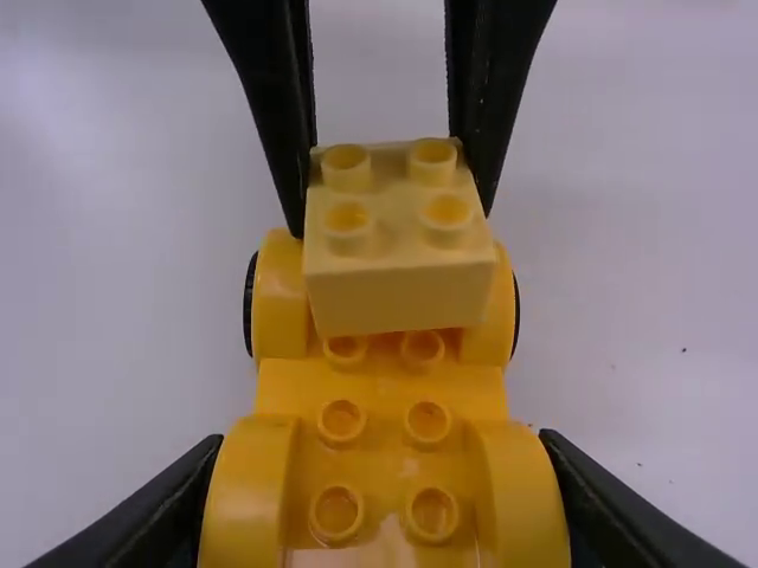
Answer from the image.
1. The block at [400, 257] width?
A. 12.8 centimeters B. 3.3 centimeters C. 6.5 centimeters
B
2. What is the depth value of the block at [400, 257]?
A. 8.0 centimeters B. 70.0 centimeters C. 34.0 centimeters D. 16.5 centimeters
A
